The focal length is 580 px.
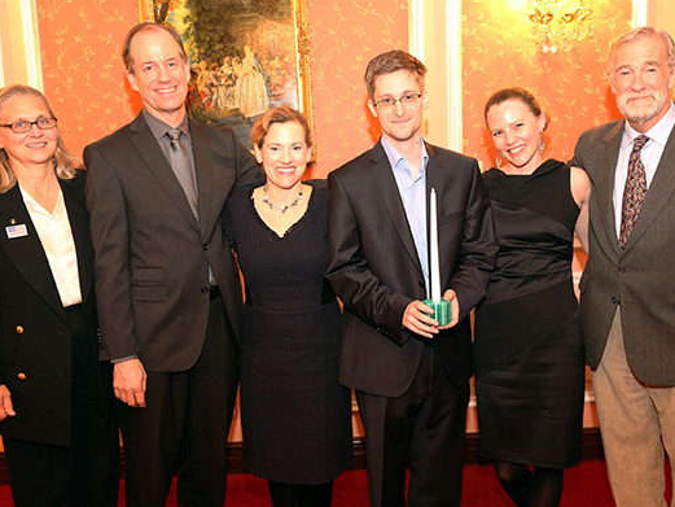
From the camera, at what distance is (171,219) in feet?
7.19

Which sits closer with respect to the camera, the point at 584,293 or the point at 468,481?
the point at 584,293

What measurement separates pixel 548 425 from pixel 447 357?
0.53 m

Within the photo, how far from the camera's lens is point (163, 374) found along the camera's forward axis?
7.40 ft

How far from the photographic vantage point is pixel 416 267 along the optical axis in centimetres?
208

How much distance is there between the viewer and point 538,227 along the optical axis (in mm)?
2180

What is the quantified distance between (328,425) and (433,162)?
3.51 feet

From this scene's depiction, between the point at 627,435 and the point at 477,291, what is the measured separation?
35.1 inches

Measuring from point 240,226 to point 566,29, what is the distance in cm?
229

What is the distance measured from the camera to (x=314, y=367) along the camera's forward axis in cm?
221

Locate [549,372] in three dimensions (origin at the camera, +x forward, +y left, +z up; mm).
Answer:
(2241, -818, -458)

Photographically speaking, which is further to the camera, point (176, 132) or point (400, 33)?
point (400, 33)

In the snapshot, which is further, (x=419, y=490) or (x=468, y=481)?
(x=468, y=481)

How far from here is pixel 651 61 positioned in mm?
2079

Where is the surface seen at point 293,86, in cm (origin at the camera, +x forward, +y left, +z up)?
(334, 25, 96)

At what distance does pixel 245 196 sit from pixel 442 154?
786mm

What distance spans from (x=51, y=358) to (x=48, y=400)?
16 centimetres

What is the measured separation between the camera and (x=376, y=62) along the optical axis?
2.09 m

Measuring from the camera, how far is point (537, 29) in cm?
328

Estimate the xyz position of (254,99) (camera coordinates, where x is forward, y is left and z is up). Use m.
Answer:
(3.33, 0.47, 0.88)

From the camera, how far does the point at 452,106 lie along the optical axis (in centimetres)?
337
